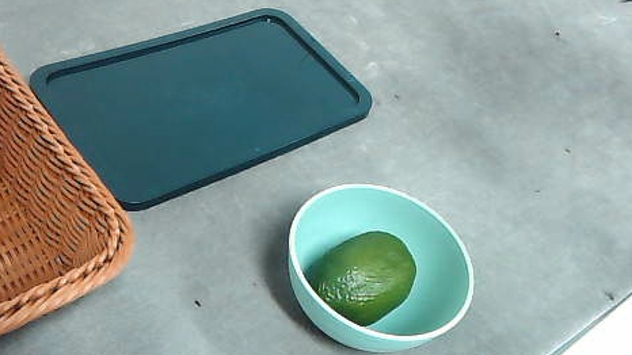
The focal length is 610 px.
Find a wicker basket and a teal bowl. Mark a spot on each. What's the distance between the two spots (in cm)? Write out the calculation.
Wicker basket: at (29, 232), depth ~ 40.9 cm
Teal bowl: at (339, 213), depth ~ 43.3 cm
Difference across the image ~ 21.0 cm
Depth difference = 43.3 - 40.9 = 2.4 cm
Total distance = sqrt(difference across the image**2 + depth difference**2) = sqrt(21.0**2 + 2.4**2) = 21.1 cm
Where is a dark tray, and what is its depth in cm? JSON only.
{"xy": [168, 114], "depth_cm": 50.9}
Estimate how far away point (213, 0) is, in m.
0.623
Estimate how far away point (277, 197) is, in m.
0.482
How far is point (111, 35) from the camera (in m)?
0.563
